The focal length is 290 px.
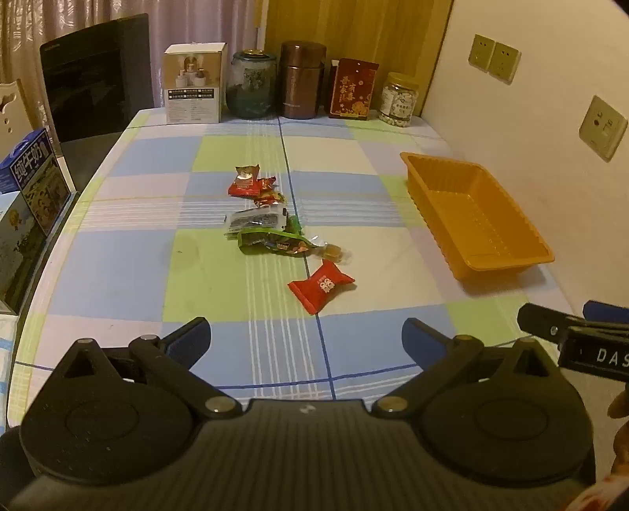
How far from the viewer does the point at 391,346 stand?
1.009 feet

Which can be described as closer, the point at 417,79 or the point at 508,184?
the point at 508,184

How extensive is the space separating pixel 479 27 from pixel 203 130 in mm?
740

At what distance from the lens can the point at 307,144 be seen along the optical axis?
0.597 meters

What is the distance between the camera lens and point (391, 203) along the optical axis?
49.1cm

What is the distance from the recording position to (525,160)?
46.6 cm

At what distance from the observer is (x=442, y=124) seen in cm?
73.0

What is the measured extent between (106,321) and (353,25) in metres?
0.817

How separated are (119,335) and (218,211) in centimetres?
23.2

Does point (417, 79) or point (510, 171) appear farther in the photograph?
point (417, 79)

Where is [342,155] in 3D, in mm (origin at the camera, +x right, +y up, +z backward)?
(76, 193, -582)

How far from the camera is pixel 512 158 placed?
0.500 m

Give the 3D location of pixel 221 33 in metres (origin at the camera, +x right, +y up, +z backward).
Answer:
(-0.422, 1.087, -1.146)

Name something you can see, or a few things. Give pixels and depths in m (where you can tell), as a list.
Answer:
- red candy [322,285]: 0.329 m
- checked tablecloth [138,252]: 0.350 m
- orange tray [507,259]
- green packet [274,242]: 0.370 m

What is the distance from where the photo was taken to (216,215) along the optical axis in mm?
418

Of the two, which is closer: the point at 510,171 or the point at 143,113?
the point at 510,171

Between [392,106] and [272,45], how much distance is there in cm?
35.3

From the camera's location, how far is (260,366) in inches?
10.94
